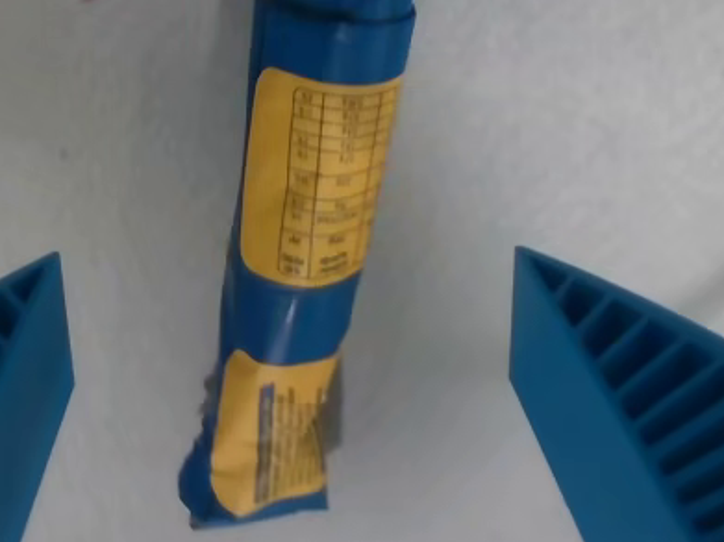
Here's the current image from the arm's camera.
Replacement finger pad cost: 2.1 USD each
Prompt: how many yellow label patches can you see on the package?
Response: Two yellow patches

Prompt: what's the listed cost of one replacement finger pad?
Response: One replacement finger pad costs 2.1 USD.

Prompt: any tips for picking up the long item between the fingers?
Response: Grip it gently across its narrow width, since the wrapper looks soft and could crumple.

Prompt: When you look at this picture and think about how far things are from the camera, which would you say is nearer, point x=95, y=293 or the blue bag at x=302, y=219?
Response: the blue bag at x=302, y=219

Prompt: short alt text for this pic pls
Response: Blue wrapped package on pale surface

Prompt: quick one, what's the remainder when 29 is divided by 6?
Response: The remainder is 5.

Prompt: Along the viewing direction, how far away is point x=324, y=380, in cm?
Response: 27.5 cm

